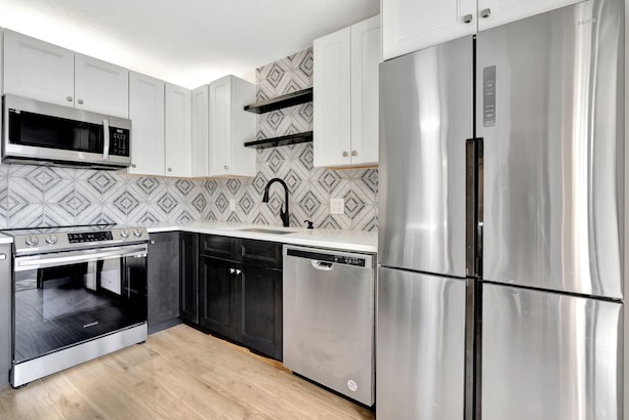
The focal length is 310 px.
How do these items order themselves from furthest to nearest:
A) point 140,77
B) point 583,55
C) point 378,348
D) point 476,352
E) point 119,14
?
point 140,77, point 119,14, point 378,348, point 476,352, point 583,55

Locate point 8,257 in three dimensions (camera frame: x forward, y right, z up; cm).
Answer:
(190, -191, -30)

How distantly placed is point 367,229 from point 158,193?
7.64ft

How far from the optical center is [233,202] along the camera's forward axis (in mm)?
3355

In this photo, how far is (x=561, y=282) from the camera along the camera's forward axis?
1135 mm

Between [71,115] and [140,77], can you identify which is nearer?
[71,115]

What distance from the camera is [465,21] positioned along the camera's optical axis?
135 cm

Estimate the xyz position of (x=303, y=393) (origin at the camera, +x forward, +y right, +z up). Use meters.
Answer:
(1.90, -0.07, -1.13)

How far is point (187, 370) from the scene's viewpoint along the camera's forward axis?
213 centimetres

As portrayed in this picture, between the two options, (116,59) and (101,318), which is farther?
(116,59)

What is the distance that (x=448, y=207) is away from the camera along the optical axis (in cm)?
135

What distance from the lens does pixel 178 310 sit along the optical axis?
9.34ft

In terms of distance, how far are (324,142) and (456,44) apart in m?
1.08

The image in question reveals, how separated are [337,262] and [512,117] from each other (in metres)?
1.09

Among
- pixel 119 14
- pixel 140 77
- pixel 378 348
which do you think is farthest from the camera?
pixel 140 77

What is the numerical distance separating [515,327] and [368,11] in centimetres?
214

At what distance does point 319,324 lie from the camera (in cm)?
189

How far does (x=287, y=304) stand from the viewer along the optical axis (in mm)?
2042

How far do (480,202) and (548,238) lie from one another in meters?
0.26

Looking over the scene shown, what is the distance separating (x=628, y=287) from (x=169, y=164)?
130 inches

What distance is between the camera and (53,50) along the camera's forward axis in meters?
2.27

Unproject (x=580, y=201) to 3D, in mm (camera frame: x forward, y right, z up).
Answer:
(1098, 937, 31)

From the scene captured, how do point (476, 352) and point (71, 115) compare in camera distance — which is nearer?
point (476, 352)
